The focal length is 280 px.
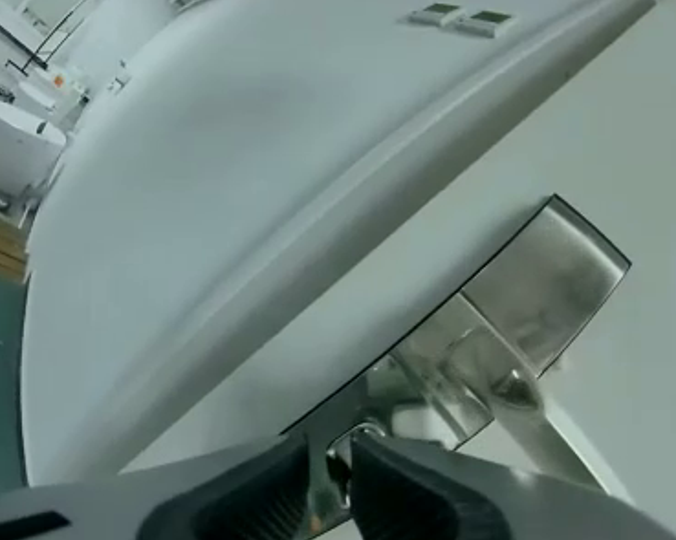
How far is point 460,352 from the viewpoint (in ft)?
0.49

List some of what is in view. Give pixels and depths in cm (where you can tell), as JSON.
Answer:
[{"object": "pale frame strip", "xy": [283, 233]}, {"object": "lock plate", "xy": [550, 277], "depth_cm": 13.9}, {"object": "key", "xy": [339, 467]}, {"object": "lever handle", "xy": [565, 443]}]

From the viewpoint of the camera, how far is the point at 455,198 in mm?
180

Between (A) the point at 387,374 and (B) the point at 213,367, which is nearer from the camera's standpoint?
(A) the point at 387,374

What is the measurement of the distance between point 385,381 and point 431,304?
54 mm

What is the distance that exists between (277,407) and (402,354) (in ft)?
0.30

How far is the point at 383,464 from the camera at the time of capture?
0.255 feet

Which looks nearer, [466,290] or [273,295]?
[466,290]

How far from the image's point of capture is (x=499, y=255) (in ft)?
0.51

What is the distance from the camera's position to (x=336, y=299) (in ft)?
0.60

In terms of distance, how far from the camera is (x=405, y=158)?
0.26m

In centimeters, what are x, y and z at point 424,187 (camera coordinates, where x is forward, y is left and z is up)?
(23.0, -7.3, 7.1)

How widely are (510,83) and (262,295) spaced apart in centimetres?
34.6

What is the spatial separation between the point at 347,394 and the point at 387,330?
4.7cm

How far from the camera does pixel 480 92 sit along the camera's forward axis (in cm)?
26.2

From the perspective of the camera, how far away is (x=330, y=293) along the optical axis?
0.609ft

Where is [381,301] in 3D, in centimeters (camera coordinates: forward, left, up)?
(17.2, -2.8, -1.9)
